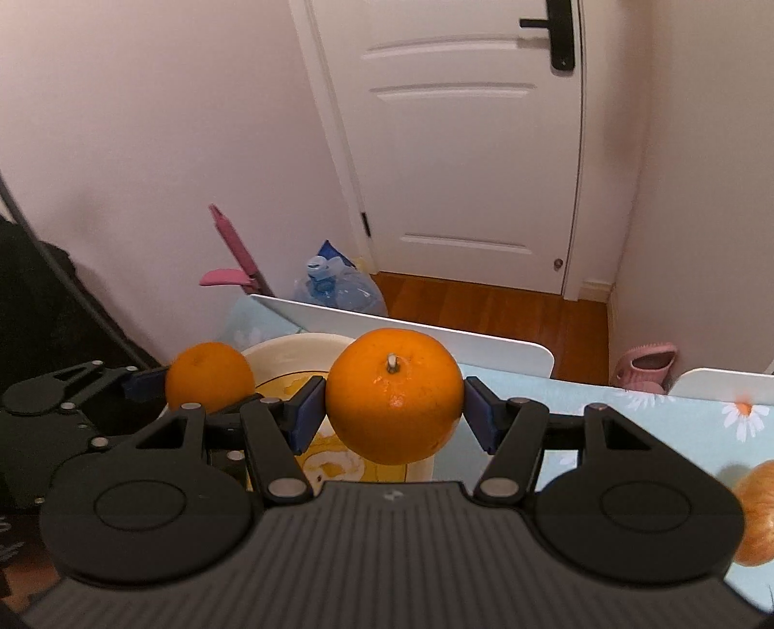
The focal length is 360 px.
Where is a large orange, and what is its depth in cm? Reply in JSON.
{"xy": [393, 389], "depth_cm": 11.8}
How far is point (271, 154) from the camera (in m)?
0.928
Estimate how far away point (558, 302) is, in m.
1.269
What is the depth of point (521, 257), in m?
1.223
